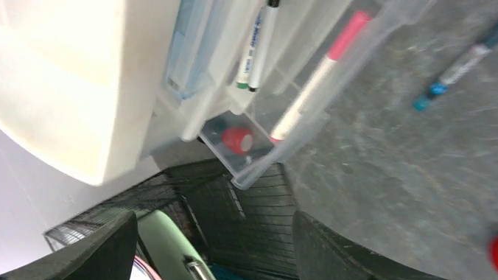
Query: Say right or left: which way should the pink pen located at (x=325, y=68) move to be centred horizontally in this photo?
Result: left
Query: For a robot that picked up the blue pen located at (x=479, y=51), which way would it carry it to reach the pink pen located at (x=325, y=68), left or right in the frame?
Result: left
